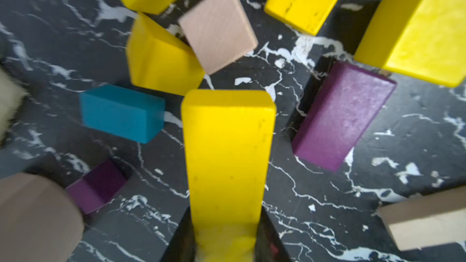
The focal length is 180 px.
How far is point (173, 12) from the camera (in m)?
0.116
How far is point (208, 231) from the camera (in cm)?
8.2
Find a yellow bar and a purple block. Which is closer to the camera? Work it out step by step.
Yellow bar: pixel (228, 119), depth: about 6.0 cm
Purple block: pixel (354, 93), depth: about 9.6 cm
Compare the depths: 6.0 < 9.6
Closer: yellow bar
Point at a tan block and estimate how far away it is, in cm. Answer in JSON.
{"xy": [216, 26], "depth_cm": 8.5}
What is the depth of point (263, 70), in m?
0.116
